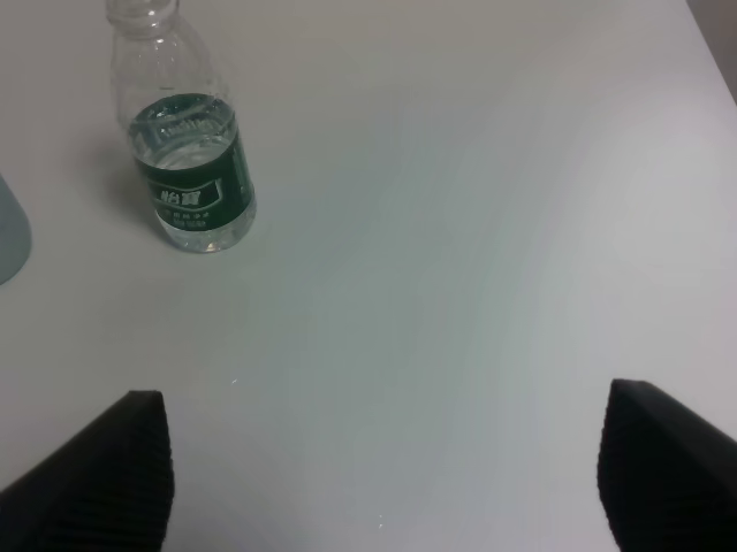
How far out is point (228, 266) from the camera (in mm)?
420

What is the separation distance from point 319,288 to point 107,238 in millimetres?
134

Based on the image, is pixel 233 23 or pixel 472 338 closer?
pixel 472 338

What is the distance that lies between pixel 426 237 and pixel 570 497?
0.571 ft

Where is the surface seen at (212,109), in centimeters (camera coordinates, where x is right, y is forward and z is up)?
(-7.9, 35.1, 8.3)

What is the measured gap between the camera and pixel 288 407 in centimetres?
36.6

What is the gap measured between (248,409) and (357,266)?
0.11m

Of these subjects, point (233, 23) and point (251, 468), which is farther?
point (233, 23)

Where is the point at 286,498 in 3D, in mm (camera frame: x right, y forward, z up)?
(-41, 338, -106)

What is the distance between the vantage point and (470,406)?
370 millimetres

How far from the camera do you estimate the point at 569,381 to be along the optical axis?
1.253 ft

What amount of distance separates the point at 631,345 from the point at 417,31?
310 mm

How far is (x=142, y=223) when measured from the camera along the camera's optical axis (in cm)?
43.7

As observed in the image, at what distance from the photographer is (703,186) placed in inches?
18.66

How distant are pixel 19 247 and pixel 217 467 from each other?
17.8cm

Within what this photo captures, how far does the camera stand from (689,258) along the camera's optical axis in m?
0.44

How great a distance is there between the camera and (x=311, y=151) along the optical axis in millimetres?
480

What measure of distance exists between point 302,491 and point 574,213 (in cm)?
24.8

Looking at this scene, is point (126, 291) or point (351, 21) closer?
point (126, 291)

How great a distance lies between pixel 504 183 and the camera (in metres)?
0.47

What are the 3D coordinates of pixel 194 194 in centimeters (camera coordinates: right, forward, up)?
(-9.5, 37.9, 4.4)
